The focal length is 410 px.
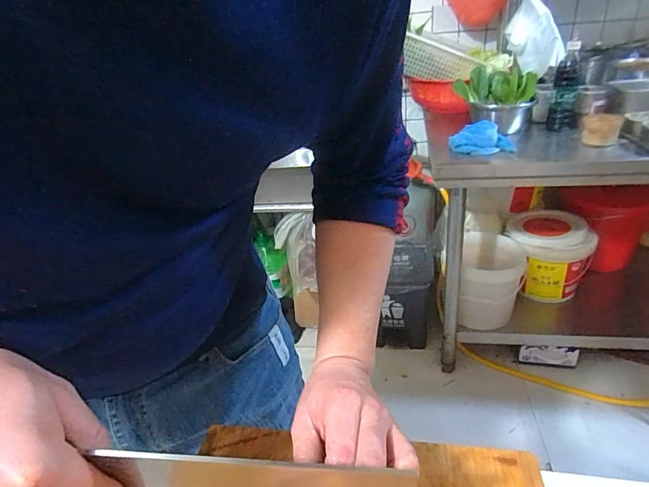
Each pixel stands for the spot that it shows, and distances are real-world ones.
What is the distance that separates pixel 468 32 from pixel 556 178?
496 millimetres

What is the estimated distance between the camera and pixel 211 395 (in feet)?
1.652

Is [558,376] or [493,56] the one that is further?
[558,376]

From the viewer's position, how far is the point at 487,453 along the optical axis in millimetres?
356

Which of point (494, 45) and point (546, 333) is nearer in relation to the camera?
point (494, 45)

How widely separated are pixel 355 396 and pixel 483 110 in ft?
3.584

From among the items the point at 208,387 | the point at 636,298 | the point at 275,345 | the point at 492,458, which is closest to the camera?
the point at 492,458

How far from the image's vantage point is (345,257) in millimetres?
432

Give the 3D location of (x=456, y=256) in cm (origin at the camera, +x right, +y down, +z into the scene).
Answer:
(39.6, 3.9, 122.8)

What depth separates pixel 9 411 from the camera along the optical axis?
213mm

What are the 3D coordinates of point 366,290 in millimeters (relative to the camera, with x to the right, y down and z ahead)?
(43, 48, 421)

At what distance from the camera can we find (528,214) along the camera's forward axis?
1.458 meters

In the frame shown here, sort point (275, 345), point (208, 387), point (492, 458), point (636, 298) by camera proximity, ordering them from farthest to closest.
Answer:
point (636, 298)
point (275, 345)
point (208, 387)
point (492, 458)

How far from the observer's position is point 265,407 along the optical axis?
1.748 feet

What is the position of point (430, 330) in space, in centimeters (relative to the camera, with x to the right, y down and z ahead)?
(40.7, 33.4, 158.0)

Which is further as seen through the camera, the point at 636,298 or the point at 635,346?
the point at 636,298

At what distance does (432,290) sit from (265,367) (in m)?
1.165

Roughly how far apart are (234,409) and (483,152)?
888mm

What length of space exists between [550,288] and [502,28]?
0.871 meters

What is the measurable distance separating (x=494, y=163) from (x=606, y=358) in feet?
2.704

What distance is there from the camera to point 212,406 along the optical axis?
0.504m

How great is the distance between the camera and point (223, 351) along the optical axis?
0.495 meters

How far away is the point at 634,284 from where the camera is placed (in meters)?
1.744
